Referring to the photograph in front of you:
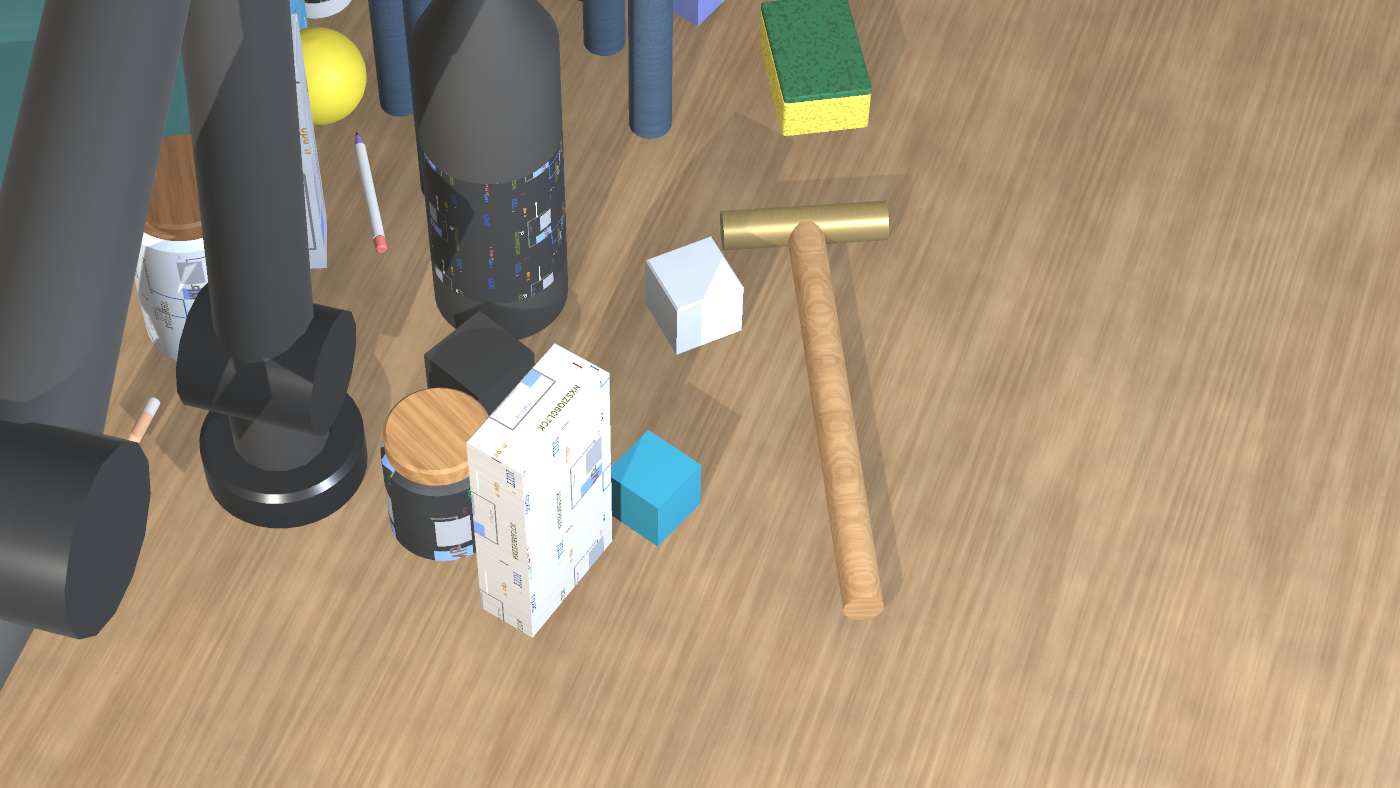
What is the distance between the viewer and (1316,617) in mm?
1635

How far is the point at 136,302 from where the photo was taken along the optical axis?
1.765 metres

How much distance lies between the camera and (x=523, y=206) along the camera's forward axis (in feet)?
5.416

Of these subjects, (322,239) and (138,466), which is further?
(322,239)

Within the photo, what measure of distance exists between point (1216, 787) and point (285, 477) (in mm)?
584

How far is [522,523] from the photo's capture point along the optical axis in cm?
152.0

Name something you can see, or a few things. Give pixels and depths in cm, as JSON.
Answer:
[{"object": "block", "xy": [654, 488], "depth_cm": 163.3}, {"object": "box", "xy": [542, 488], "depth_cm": 151.6}]

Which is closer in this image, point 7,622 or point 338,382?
point 7,622

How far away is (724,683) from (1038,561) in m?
0.212

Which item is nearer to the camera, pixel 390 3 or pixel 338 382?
pixel 338 382

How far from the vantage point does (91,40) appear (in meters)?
1.100

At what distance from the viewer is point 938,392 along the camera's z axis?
1.732 metres

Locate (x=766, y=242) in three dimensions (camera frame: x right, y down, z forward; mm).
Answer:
(44, -100, 1786)

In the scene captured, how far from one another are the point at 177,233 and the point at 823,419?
0.413 metres

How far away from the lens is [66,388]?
1.026 metres

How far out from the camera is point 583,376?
151.9cm

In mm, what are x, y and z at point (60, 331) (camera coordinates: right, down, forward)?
(-245, -24, 1034)

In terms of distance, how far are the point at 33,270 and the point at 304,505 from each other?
1.998 ft
